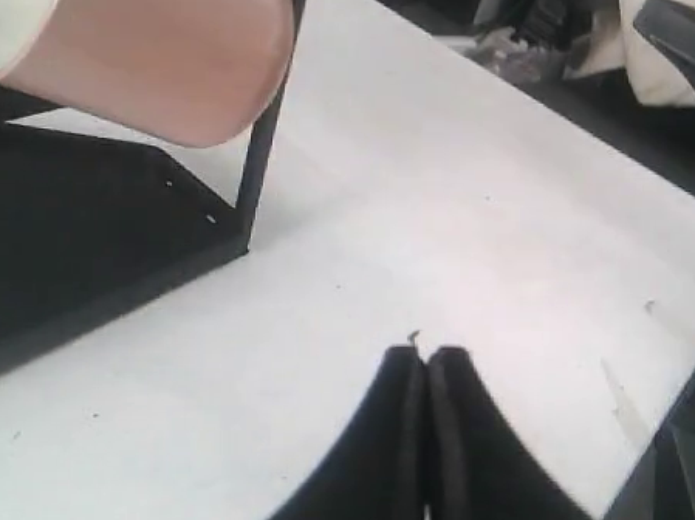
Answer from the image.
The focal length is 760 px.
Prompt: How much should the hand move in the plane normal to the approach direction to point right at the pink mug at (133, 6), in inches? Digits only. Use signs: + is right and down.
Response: (-3.7, -1.7)

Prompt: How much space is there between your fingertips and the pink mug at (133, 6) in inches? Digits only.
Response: 7.3

